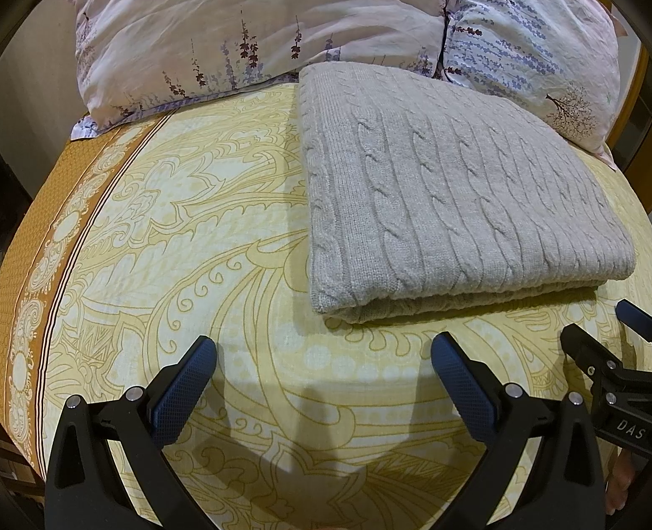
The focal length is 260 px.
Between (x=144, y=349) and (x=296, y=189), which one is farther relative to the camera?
(x=296, y=189)

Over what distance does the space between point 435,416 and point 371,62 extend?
1.002 ft

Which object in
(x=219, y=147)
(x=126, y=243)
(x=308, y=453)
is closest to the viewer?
(x=308, y=453)

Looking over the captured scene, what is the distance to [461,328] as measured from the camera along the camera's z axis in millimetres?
113

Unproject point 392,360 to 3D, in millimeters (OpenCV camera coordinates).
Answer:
(30, 42, 106)

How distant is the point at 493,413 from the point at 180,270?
6.03 inches

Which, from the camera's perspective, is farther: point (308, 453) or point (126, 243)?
point (126, 243)

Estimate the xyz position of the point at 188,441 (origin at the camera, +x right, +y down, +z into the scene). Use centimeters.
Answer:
(-6.2, 8.0, 8.5)

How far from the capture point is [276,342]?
0.110 metres

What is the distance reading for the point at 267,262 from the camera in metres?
0.128

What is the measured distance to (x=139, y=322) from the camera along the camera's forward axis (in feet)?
0.364

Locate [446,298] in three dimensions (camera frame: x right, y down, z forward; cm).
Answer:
(5.3, 1.5, 10.6)

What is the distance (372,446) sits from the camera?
88 mm

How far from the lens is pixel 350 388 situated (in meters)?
0.101

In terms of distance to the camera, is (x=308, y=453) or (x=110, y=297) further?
(x=110, y=297)

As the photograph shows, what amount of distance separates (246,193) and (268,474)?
152 millimetres

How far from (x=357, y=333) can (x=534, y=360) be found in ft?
0.341

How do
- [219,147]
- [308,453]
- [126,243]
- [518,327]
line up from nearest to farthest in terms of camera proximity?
[308,453]
[518,327]
[126,243]
[219,147]

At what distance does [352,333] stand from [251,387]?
0.051m

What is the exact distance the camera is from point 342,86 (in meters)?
0.138

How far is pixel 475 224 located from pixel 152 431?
139mm

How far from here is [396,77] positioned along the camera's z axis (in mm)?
150

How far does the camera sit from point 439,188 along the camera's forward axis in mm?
104
